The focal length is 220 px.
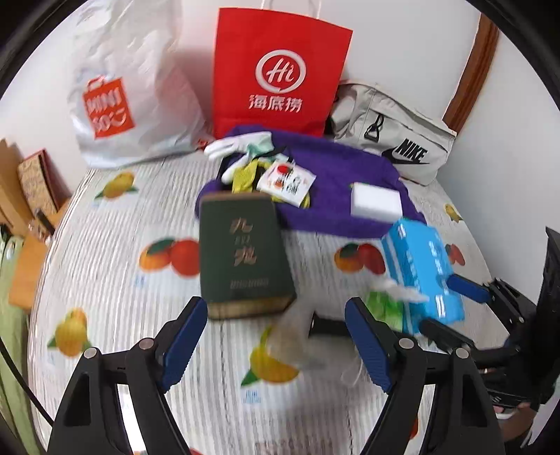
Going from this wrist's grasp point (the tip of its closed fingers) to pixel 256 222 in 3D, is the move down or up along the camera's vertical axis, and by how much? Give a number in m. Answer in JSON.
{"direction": "up", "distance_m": 0.055}

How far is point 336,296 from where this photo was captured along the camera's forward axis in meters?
0.24

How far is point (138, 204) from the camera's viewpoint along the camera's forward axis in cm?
26.7

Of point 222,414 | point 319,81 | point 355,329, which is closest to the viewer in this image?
point 355,329

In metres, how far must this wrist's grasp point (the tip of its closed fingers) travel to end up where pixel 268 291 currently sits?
0.04

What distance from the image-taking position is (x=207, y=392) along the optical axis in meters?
0.16

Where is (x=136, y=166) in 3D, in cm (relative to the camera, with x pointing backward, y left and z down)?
(-31.0, 25.2, -13.9)

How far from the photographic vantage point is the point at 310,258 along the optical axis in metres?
0.27

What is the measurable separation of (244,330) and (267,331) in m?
0.02

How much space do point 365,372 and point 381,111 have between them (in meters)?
0.45

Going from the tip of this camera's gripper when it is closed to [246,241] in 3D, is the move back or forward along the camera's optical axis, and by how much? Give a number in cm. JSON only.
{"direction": "forward", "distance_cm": 6.0}

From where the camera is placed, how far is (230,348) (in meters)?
0.19

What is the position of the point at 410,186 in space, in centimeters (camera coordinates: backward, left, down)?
(-43.6, -32.6, -13.9)

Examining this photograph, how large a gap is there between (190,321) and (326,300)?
182 millimetres

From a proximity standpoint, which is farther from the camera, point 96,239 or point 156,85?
point 96,239

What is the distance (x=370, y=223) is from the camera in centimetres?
27.6

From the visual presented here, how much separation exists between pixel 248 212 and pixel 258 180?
9.0 cm

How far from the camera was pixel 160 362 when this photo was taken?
2.43 inches

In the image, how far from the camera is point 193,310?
0.312 ft

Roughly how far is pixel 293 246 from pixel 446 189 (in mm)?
692

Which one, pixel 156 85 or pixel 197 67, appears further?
pixel 197 67

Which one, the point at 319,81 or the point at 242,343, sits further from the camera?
the point at 319,81

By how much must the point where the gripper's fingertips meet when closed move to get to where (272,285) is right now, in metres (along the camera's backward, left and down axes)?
(-0.042, 0.003, -0.001)

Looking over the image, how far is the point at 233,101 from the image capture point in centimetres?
32.1

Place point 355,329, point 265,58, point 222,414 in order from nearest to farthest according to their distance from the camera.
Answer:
1. point 355,329
2. point 222,414
3. point 265,58

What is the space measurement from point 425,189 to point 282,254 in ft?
1.60

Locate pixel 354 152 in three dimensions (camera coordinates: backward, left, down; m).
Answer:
(-0.399, -0.162, -0.190)
